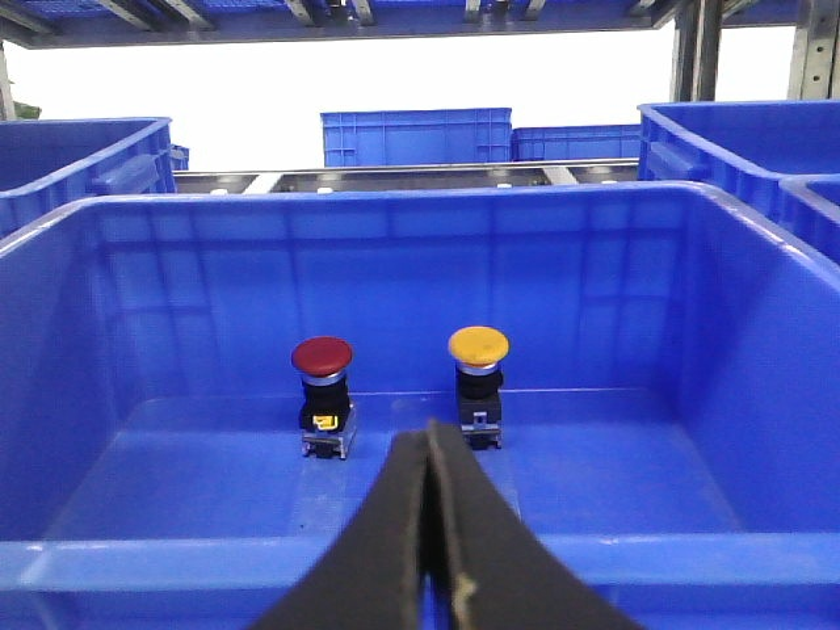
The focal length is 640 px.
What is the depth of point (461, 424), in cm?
43.0
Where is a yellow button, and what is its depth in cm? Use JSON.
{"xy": [477, 347], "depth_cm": 41.3}
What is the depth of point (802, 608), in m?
0.173
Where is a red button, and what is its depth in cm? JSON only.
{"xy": [319, 357], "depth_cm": 41.1}
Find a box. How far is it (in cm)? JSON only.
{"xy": [670, 460], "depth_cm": 42.5}
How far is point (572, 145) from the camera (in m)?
1.819
